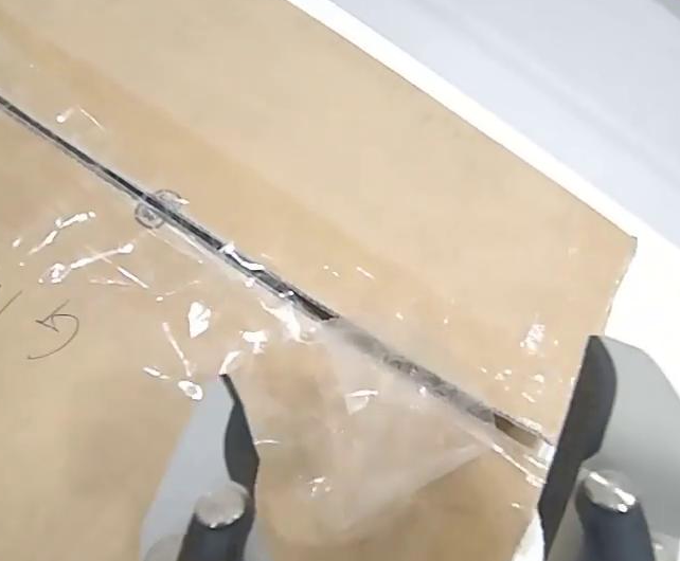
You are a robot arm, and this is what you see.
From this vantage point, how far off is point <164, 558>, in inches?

3.2

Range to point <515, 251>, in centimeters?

22.4

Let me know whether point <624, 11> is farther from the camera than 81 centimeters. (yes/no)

yes

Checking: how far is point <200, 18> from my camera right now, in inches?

9.9

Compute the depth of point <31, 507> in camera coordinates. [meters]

0.165

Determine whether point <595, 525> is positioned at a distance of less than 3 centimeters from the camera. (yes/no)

no

